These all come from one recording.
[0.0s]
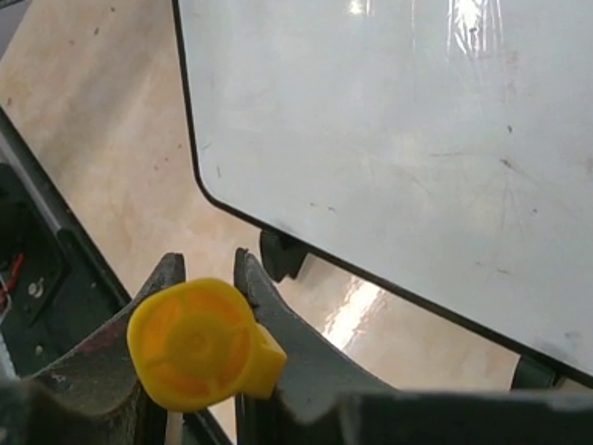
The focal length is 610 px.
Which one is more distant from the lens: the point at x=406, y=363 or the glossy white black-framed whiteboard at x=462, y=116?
The point at x=406, y=363.

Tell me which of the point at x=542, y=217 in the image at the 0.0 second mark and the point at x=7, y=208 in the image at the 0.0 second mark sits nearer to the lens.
The point at x=542, y=217 in the image at the 0.0 second mark.

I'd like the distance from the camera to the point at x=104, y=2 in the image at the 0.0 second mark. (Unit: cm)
58.2 centimetres.

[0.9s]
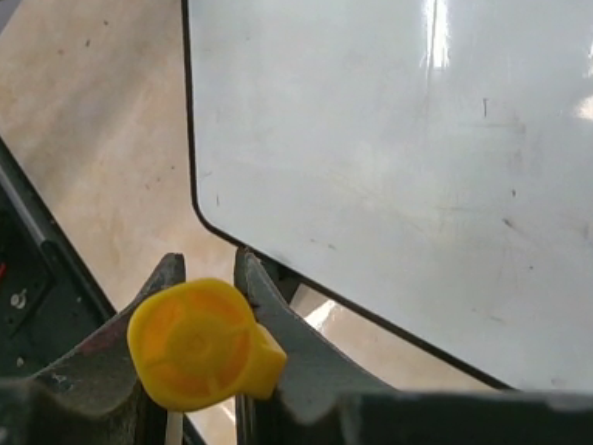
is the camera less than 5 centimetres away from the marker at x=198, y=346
No.

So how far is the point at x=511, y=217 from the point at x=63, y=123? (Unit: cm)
45.0 centimetres.

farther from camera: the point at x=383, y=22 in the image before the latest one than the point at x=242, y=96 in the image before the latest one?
No.

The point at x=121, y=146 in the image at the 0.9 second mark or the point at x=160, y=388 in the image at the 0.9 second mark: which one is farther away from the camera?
The point at x=121, y=146 in the image at the 0.9 second mark.

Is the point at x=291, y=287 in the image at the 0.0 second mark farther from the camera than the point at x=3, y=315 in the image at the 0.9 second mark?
No.

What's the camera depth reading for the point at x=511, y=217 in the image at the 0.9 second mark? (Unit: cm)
25.4 centimetres.

